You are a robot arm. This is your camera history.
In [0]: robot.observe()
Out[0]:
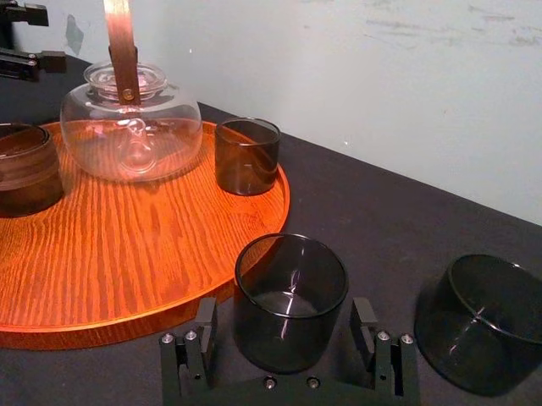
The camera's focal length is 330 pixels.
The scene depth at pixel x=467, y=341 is 0.186 metres.
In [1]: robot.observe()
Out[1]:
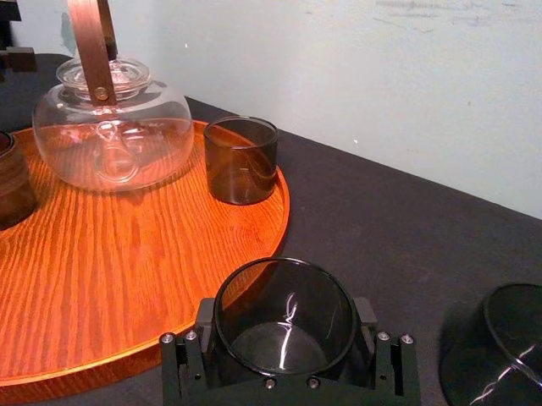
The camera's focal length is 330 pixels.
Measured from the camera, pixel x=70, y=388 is 0.166 metres away.
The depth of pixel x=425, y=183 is 0.357 metres.
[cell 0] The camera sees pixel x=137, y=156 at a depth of 0.312 metres.
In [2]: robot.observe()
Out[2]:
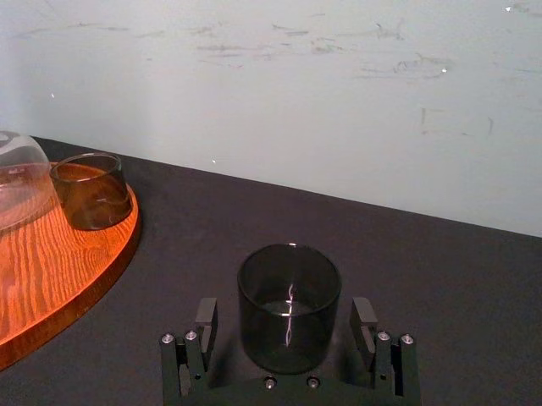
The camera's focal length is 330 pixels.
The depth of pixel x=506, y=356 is 0.224 metres.
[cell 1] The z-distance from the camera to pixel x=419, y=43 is 0.321 metres.
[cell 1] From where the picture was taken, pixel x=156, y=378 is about 0.178 metres away.
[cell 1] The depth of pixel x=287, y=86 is 0.430 metres.
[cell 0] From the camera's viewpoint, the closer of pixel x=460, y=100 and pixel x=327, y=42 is pixel x=460, y=100.
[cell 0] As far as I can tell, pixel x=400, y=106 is 0.392 metres from the camera.
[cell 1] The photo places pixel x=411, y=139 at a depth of 0.367 metres.
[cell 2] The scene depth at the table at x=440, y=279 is 0.289 metres.
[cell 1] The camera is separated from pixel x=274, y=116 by 0.463 metres.
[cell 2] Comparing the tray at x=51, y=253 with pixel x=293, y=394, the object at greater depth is the tray at x=51, y=253.
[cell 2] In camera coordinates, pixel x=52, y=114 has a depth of 0.551 metres.
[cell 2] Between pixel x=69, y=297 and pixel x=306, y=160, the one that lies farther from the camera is pixel x=306, y=160.
